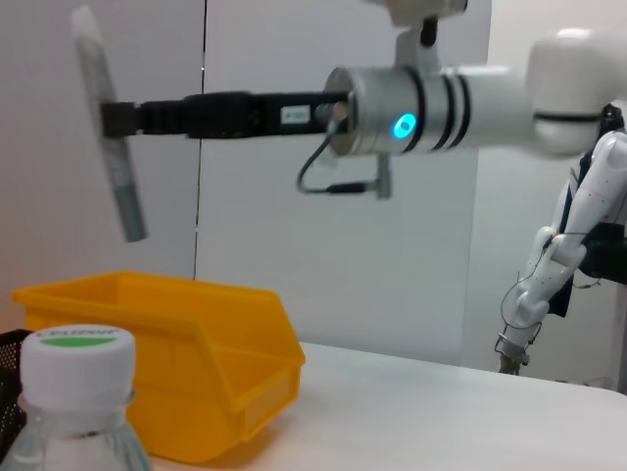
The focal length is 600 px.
- How far off is the trash can at [196, 363] from whoever took this picture?
- Approximately 44.1 cm
- distance camera the point at [452, 400]
- Approximately 64.9 cm
- distance from camera to the point at [390, 416]?
- Approximately 59.8 cm
- what depth is the point at [370, 436] at
- Approximately 55.2 cm
- Going by depth from the camera, is the point at [586, 212] the nearer one relative to the point at [33, 290]? (yes/no)
- No
- how far is the point at [31, 150] from the point at [452, 400] in real life
- Approximately 50.2 cm
- Is the point at [581, 320] set back farther from the camera than the point at [31, 150]? (yes/no)
- Yes
- If I drew a straight line from the point at [370, 436] to the trash can at [196, 363], how long would it be?
- Approximately 20.0 cm
